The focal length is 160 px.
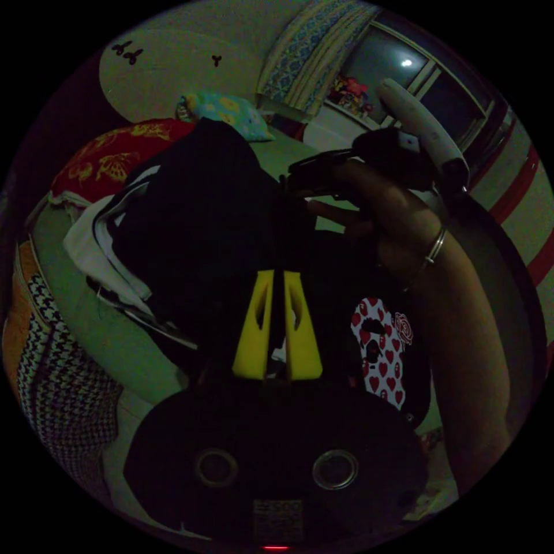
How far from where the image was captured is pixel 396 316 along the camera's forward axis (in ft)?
2.243

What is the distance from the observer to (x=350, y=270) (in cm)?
67.1

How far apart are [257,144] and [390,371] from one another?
1.747 m

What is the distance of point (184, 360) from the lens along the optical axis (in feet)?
0.957

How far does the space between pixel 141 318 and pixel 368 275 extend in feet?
2.767

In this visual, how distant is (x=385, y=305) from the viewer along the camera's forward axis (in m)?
0.681

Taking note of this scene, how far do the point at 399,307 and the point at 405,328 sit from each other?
4.53 inches

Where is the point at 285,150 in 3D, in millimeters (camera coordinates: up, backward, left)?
(1212, -1202, -58)

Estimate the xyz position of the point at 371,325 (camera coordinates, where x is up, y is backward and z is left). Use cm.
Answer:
(-17.7, -59.4, -38.0)

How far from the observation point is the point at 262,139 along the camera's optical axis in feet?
3.604

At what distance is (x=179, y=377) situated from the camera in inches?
12.37

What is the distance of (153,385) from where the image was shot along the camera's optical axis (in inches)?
11.41

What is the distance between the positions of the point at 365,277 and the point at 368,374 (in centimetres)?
42.2

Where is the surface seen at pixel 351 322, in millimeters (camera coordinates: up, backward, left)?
(-147, -563, -269)

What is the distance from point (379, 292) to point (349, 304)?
237 millimetres

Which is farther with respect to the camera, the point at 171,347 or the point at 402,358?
the point at 402,358

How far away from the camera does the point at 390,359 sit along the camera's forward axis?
0.550 meters

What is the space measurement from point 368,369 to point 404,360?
0.907ft

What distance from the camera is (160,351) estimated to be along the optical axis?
314 millimetres
